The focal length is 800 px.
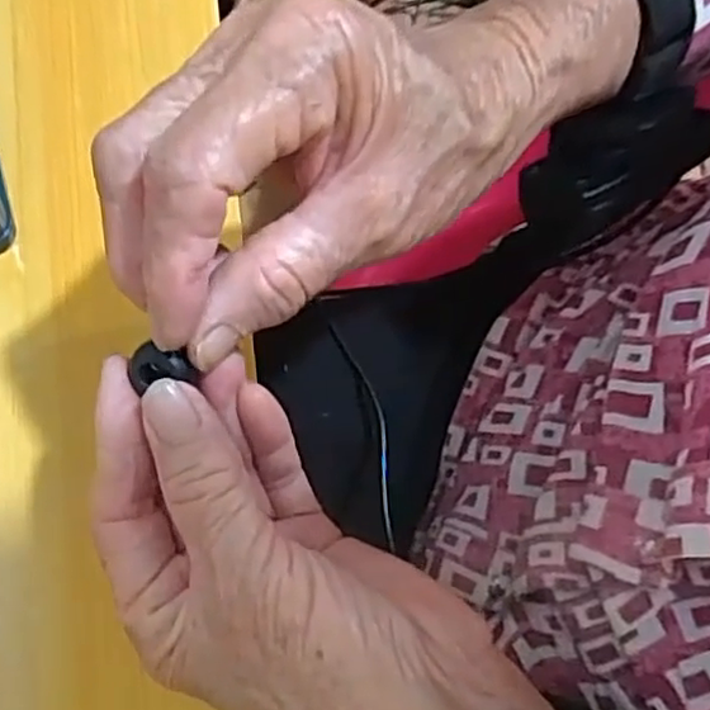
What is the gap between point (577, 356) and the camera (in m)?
0.354

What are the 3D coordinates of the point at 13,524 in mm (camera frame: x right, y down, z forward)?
(-126, 62, 270)

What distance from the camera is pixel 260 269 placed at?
20.7 centimetres

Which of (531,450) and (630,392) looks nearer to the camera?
(630,392)

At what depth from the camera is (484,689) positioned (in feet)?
0.666

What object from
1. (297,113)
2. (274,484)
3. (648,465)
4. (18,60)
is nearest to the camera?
(297,113)

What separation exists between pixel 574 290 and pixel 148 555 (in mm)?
243

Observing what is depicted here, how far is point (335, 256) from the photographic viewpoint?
0.704 ft

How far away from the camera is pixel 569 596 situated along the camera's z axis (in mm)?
296

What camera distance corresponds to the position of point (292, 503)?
9.83 inches

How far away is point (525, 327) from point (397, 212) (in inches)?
7.32

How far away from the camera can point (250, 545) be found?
0.195 meters

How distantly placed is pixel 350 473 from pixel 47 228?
0.584 ft

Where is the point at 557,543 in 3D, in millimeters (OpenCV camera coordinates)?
(69, 69, 299)

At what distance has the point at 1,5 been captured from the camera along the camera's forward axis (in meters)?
0.336

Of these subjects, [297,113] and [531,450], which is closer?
[297,113]

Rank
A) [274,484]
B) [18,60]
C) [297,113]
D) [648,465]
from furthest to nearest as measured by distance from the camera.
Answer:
[18,60] > [648,465] > [274,484] > [297,113]

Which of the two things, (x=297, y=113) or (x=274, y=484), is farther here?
(x=274, y=484)

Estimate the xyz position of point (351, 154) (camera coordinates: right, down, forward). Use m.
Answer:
(-0.003, -0.048, 0.208)

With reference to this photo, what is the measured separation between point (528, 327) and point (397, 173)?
191 mm

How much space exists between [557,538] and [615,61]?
15.5cm

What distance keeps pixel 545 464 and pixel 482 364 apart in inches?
2.69

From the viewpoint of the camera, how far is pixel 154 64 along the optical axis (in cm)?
35.7
